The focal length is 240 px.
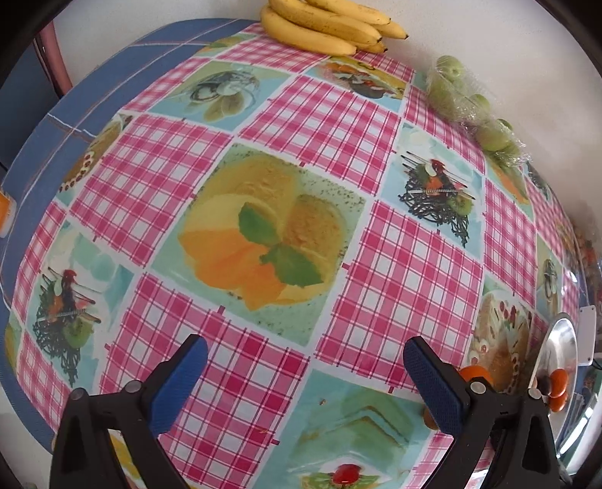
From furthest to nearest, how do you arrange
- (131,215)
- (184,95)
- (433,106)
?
(433,106)
(184,95)
(131,215)

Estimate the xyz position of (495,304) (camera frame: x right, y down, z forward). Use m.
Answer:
(0.186, 0.052, 0.164)

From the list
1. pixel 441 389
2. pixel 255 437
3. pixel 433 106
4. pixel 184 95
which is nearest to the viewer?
pixel 441 389

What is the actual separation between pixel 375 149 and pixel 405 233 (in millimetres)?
83

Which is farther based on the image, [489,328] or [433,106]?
[433,106]

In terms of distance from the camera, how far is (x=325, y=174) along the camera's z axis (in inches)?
7.00

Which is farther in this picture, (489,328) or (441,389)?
(489,328)

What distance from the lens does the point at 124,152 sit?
0.17 metres

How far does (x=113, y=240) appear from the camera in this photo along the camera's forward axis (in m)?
0.14

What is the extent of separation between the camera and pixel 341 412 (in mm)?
121

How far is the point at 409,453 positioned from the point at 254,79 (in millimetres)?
382

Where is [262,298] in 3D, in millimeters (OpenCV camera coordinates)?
(-24, 33, 141)

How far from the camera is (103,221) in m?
0.14

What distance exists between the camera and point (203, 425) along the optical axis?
10.5 cm

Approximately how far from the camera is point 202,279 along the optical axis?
0.14 meters

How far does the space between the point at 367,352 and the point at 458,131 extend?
30.2cm

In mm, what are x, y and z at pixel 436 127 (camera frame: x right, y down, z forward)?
(164, -148, 229)

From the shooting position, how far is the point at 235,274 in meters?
0.14

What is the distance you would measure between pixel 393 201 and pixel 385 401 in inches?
5.98

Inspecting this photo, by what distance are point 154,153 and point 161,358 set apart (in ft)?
0.54

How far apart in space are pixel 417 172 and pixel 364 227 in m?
0.09

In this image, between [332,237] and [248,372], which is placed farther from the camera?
[332,237]

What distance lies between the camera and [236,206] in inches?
6.27
